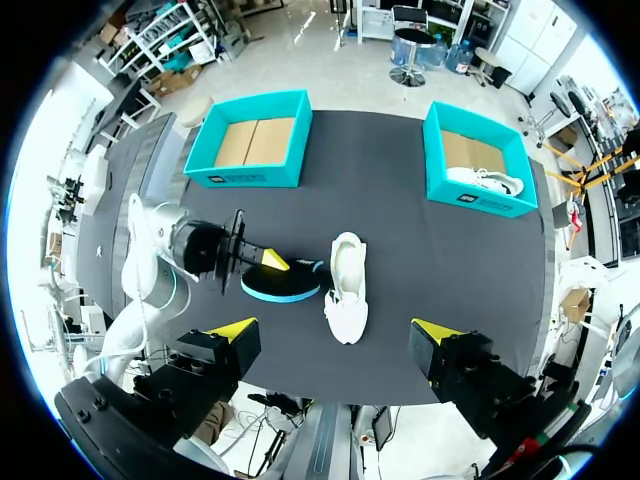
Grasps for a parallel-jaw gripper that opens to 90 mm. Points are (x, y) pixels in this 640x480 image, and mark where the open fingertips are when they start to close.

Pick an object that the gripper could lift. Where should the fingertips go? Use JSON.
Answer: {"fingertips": [[330, 281], [367, 282]]}

